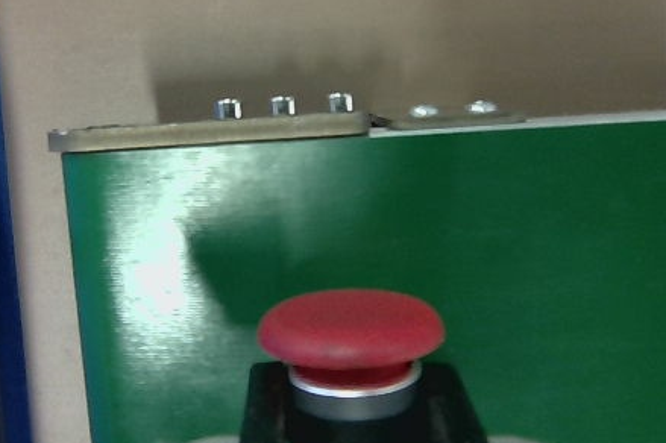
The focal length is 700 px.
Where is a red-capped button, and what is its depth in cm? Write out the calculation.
Position in the image: (346, 339)
Edge pixels: (260, 339), (442, 339)
Span in the image = 442 - 260 = 182 px
Real span ≈ 3.6 cm
Depth = focal length × real span / span in the image = 700 × 3.6 / 182 = 13.8 cm
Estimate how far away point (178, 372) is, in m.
0.182
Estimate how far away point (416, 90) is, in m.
0.242
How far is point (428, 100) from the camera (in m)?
0.242
